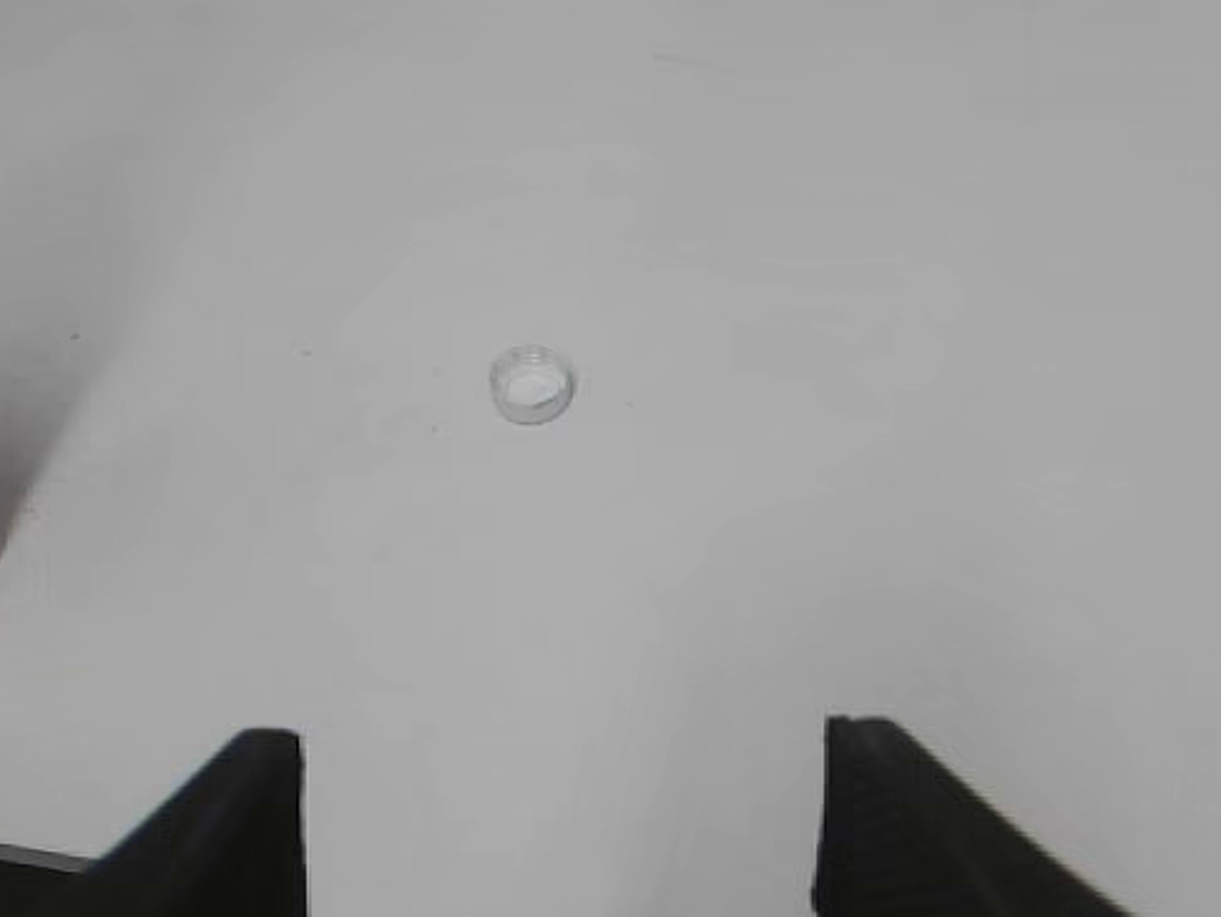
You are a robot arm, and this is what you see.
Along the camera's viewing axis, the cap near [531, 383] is 47 centimetres out.
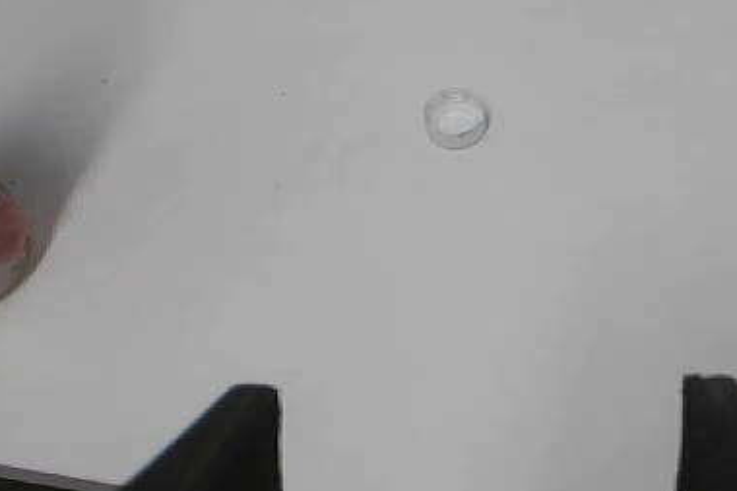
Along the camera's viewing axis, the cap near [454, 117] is 47 centimetres out.
